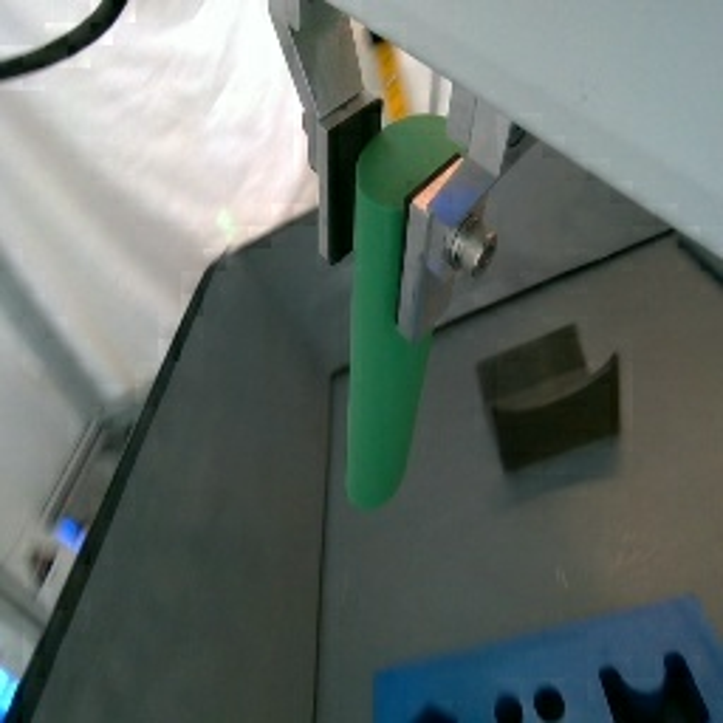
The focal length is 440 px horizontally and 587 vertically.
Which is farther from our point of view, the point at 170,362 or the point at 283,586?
the point at 170,362

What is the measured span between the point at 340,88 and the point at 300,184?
714 mm

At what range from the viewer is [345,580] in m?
0.465

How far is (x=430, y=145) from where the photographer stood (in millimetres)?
133

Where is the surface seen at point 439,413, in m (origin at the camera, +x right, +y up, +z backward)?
(0.108, -0.046, -0.558)

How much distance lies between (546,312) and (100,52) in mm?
766

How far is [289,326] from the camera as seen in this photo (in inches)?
27.63

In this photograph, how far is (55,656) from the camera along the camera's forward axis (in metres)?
0.321

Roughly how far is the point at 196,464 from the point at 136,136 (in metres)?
0.535

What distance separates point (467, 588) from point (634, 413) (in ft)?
0.727

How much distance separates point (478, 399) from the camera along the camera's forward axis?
54.6 cm

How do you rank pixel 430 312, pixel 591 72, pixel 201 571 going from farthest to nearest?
pixel 201 571
pixel 430 312
pixel 591 72

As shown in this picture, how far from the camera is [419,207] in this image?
10.7 centimetres

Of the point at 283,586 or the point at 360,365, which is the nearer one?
the point at 360,365

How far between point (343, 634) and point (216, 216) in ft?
2.058

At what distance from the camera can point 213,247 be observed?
0.861m

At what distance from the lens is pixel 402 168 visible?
0.416 feet

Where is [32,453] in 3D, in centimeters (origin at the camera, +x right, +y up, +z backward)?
(-64.8, -13.4, -88.5)

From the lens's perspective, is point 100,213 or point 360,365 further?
point 100,213

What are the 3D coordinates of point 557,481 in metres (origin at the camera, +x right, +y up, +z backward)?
(0.204, -0.087, -0.438)

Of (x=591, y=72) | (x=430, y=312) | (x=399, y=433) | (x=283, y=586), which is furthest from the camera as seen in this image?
(x=283, y=586)

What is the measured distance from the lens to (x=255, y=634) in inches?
15.83

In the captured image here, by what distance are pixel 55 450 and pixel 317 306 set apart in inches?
25.58
